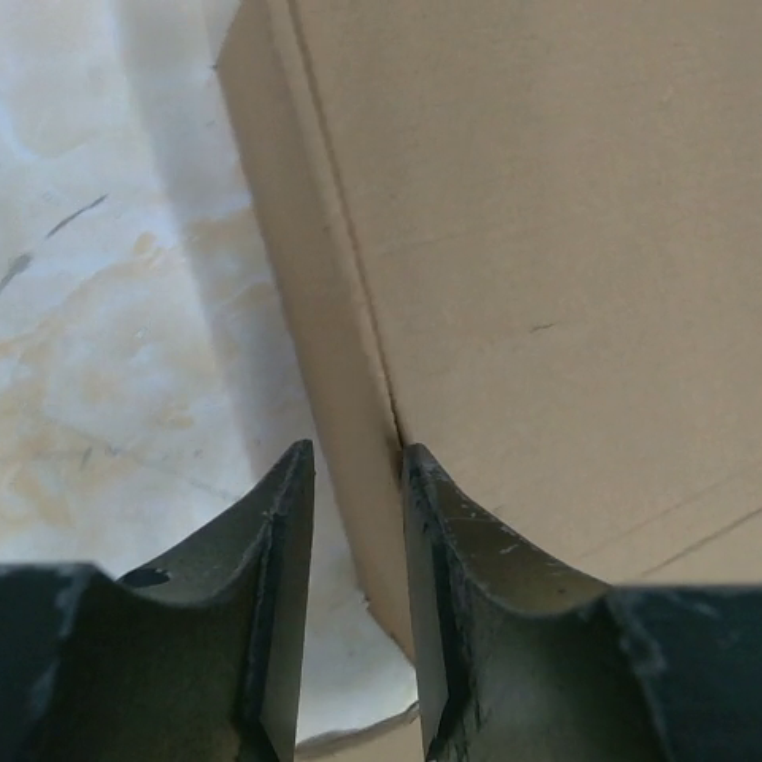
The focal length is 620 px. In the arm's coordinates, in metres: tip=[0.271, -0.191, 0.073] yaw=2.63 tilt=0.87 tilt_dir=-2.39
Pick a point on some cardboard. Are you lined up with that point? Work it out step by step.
Cardboard: at (562, 226)
Spot straight below the gripper: (312, 434)
Gap right in the picture: about 0.053 m
Gap up in the picture: about 0.059 m
Picture right, in the arm's axes = (cos(yaw), sin(yaw)) = (cos(2.63), sin(2.63)) = (-0.872, 0.490)
Picture up, in the arm's axes = (-sin(yaw), cos(yaw)) = (-0.490, -0.872)
Move = gap right * picture right + gap up * picture up = 0.053 * (-0.872, 0.490) + 0.059 * (-0.490, -0.872) = (-0.075, -0.025) m
Target = tip + move = (0.271, -0.191) + (-0.075, -0.025) = (0.196, -0.216) m
Distance to move = sqrt((-0.075)^2 + (-0.025)^2) = 0.079 m
Lined up (within 0.02 m)? 0.079 >= 0.02, so no
